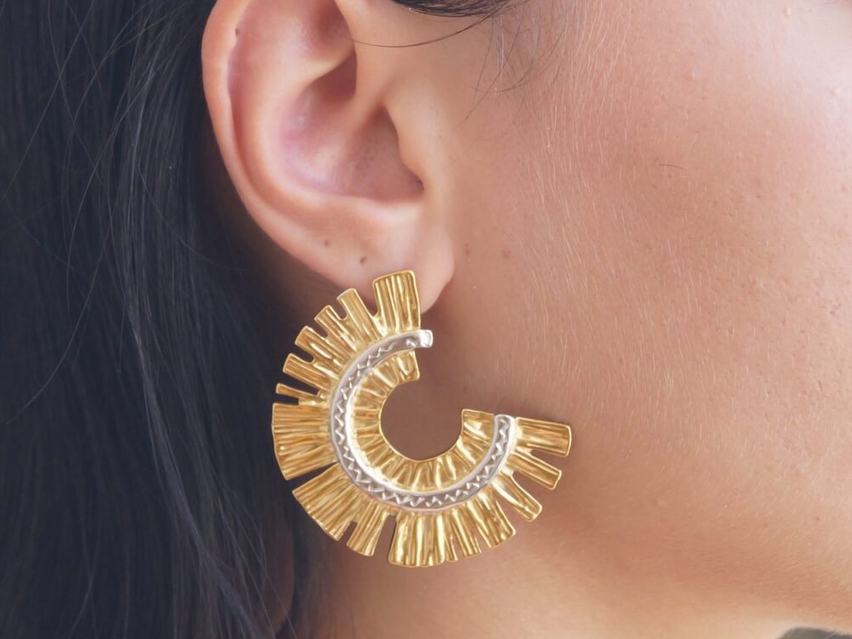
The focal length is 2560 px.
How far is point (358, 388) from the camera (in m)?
0.43
